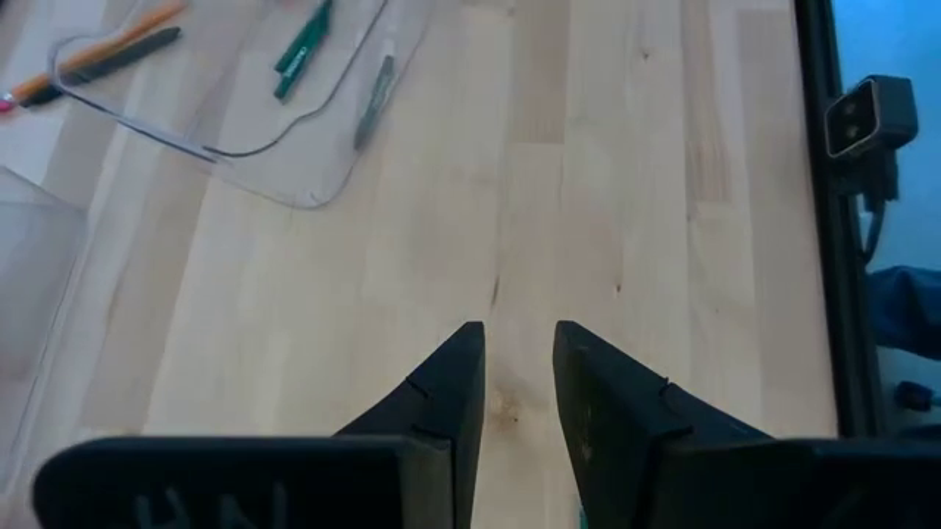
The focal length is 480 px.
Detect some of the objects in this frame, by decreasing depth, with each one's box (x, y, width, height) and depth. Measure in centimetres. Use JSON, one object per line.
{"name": "black pen", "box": [19, 26, 162, 81], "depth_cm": 42.4}
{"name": "green marker", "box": [273, 0, 61, 101], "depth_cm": 39.8}
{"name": "green marker", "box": [354, 54, 40, 97], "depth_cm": 39.0}
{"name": "clear plastic container", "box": [50, 0, 385, 209], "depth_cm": 38.8}
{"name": "clear plastic container", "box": [0, 166, 85, 323], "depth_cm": 38.0}
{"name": "black webcam", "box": [825, 75, 94, 87], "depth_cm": 31.0}

